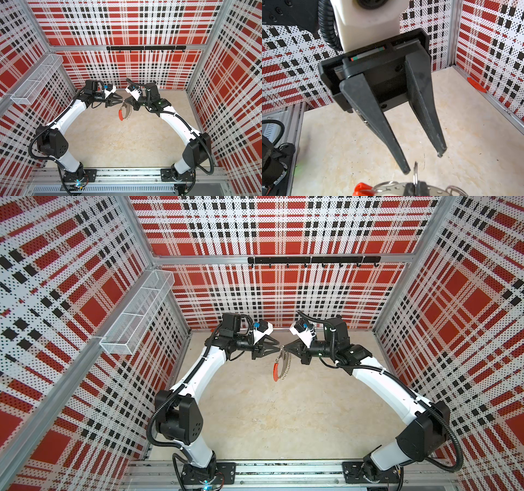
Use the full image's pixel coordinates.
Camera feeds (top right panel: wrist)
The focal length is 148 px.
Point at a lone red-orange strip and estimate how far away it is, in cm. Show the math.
Position in the image: (476, 87)
Edge pixels: (467, 77), (484, 92)
Apparent span = sqrt((484 - 467)^2 + (92 - 77)^2) = 23 px
Real span ≈ 10.9 cm
Depth = focal length * real span / apparent span = 148 * 10.9 / 23 = 70.1 cm
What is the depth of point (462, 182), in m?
0.40
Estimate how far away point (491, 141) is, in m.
0.47
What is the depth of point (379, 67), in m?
0.12
